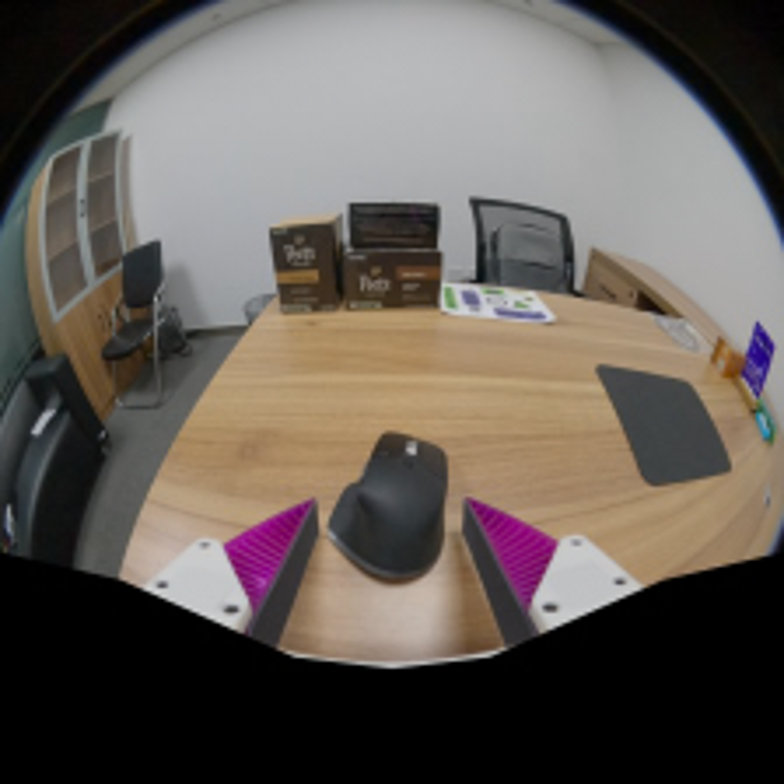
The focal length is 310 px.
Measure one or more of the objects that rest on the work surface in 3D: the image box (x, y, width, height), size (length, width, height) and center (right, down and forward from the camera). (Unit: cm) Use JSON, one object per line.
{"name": "black computer mouse", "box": [329, 434, 119, 147], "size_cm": [10.0, 7.9, 4.6], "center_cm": [0.7, 7.8, 20.1]}

